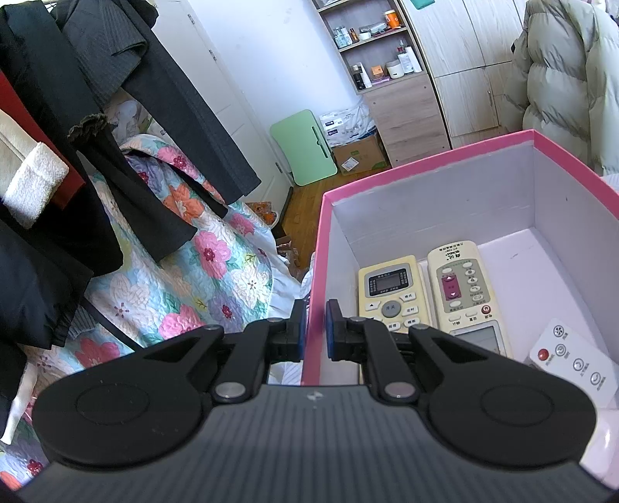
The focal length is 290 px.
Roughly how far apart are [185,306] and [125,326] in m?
0.182

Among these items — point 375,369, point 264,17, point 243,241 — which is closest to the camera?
point 375,369

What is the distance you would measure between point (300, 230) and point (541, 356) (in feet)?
5.878

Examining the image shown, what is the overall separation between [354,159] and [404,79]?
73.0cm

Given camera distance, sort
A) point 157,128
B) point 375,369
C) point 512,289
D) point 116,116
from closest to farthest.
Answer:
1. point 375,369
2. point 512,289
3. point 116,116
4. point 157,128

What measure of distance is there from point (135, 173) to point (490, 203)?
2.856 ft

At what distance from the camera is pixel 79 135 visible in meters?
0.519

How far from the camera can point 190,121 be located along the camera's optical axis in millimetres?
740

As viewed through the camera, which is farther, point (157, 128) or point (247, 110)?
point (247, 110)

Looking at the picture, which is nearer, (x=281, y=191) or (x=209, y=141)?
(x=209, y=141)

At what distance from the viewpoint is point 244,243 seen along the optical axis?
3.403 feet

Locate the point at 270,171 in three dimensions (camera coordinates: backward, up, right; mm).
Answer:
(-2184, 520, -315)

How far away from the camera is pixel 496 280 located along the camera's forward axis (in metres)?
0.221

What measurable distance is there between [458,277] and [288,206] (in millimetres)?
2077

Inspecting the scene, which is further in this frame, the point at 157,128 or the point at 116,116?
the point at 157,128

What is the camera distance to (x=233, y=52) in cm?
181.7

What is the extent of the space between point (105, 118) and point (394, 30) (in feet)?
5.343

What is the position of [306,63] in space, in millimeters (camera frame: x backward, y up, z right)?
(-1821, 1268, -32)

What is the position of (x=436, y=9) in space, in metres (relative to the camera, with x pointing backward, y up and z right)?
(-1.163, 1.333, 0.733)

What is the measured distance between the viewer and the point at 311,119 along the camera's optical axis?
209.7 centimetres

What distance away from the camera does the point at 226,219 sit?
103.8cm

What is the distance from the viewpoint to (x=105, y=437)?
3.6 cm

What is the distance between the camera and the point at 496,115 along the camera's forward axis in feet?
4.899
